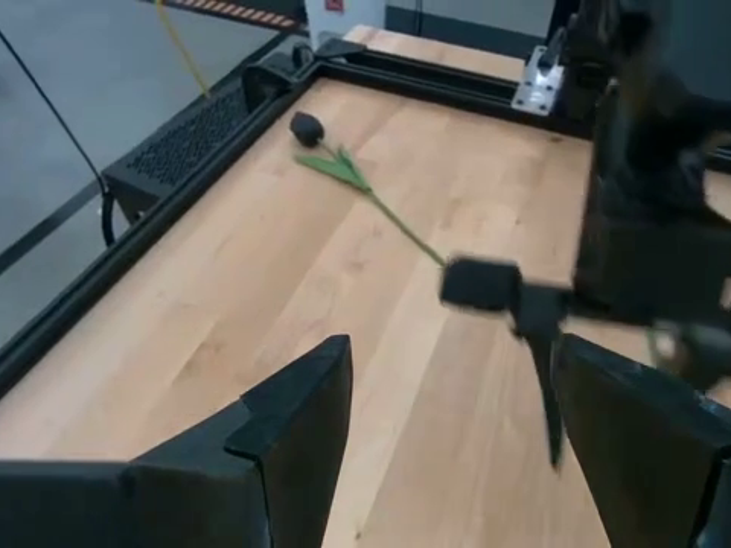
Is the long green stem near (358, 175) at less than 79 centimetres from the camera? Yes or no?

yes

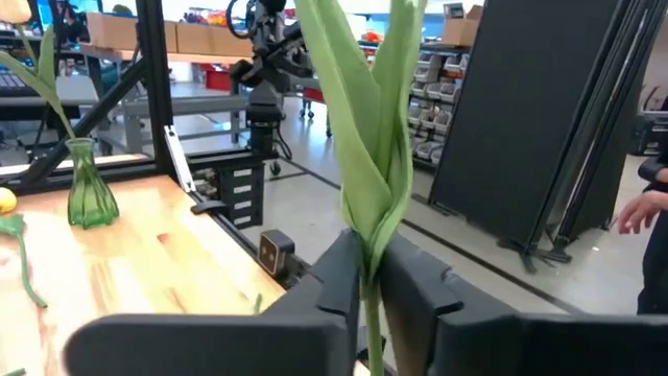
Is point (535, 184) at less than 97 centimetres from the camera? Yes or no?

no

